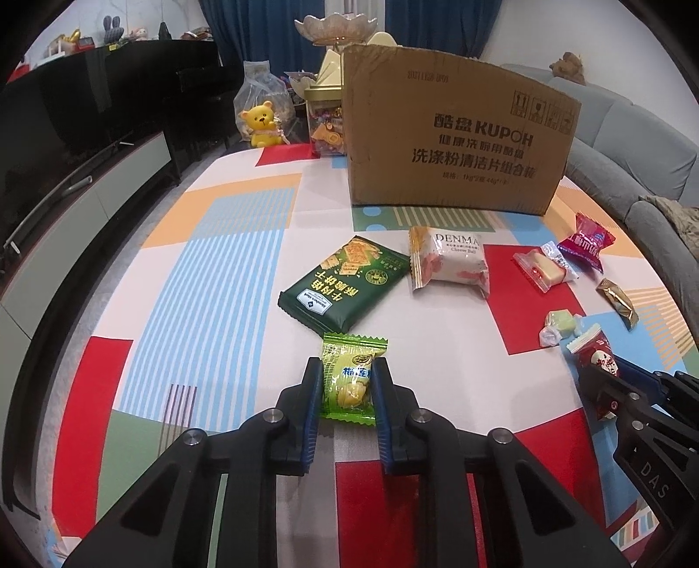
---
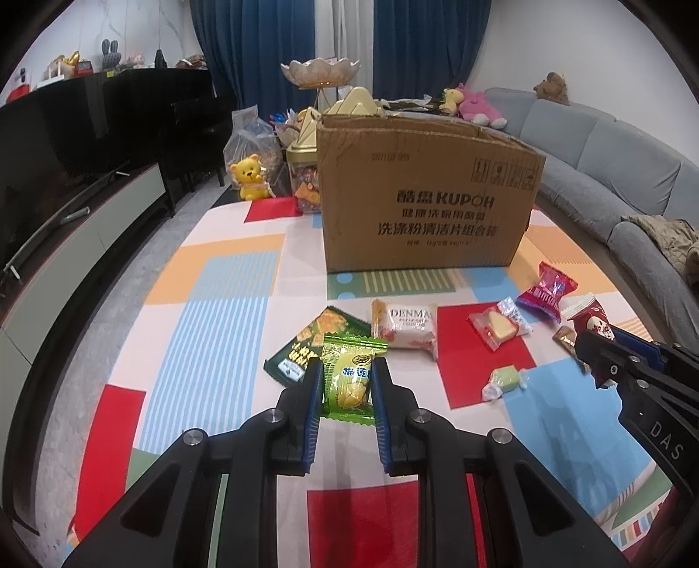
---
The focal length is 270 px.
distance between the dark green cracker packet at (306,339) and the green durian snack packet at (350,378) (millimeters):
104
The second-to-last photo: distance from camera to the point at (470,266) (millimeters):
157
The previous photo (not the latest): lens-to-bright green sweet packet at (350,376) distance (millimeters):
114
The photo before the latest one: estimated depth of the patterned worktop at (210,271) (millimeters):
193
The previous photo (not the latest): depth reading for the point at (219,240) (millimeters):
221
